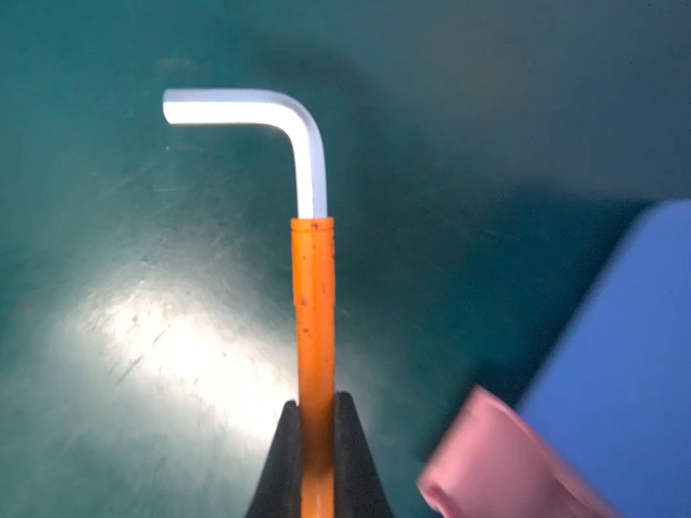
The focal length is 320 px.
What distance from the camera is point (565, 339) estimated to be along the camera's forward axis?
14.9cm

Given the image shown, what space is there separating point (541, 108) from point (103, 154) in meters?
0.17

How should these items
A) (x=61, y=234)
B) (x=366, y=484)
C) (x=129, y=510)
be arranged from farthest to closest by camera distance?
(x=129, y=510), (x=61, y=234), (x=366, y=484)

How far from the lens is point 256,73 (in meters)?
0.11

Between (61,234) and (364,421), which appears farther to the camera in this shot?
(364,421)

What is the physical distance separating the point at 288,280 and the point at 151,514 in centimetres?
11.4

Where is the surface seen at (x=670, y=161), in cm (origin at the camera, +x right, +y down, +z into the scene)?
(12.8, -3.7, 14.3)

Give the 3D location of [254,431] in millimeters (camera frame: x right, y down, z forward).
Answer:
(-39, 68, 136)

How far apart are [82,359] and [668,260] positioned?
23.8cm

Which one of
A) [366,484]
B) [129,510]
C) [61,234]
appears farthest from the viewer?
[129,510]

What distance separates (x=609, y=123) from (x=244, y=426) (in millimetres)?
186

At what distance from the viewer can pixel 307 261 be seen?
8.0 centimetres

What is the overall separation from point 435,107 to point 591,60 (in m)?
0.06

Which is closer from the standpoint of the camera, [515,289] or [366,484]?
[366,484]

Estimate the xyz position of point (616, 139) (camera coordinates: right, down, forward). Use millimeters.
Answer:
(105, -44, 137)

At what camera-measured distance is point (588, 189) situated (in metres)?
0.14

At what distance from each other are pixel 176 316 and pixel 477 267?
12.2cm

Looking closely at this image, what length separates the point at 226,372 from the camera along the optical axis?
0.13 meters

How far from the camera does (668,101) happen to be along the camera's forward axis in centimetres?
13.8

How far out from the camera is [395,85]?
120mm

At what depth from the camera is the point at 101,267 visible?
0.11m

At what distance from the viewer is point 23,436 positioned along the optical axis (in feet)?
0.40
